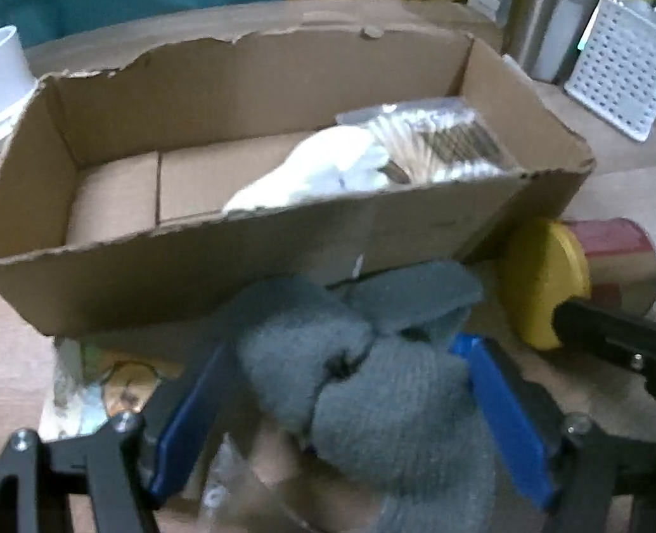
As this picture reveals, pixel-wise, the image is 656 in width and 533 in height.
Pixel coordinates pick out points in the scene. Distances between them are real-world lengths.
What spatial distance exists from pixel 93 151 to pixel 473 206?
0.203 metres

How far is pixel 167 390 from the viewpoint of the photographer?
8.7 cm

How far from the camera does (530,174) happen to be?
0.124 meters

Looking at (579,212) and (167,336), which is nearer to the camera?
(167,336)

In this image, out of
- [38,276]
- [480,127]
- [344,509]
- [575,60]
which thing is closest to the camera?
[38,276]

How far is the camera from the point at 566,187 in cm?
14.0

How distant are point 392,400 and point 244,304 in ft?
0.194

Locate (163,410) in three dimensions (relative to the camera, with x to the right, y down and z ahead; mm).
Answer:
(-38, 33, 80)

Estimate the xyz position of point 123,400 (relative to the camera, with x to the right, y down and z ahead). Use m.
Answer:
(-0.070, 0.046, 0.113)

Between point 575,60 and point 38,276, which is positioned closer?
point 38,276

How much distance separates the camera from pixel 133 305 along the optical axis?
13.1 centimetres

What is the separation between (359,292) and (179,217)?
0.100 m

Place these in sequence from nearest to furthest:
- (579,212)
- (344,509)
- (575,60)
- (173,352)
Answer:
(344,509), (173,352), (579,212), (575,60)

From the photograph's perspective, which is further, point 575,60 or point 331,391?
point 575,60

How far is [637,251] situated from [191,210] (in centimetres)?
21.3

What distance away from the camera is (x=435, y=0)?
423 mm

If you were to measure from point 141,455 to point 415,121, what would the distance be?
184 millimetres

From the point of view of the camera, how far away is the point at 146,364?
4.83 inches

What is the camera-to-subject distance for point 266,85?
19.3cm

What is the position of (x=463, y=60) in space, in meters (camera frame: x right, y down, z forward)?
(0.084, -0.129, 0.208)

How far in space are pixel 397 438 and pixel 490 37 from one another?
443 millimetres

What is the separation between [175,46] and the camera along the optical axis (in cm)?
16.0

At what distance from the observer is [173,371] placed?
123 mm
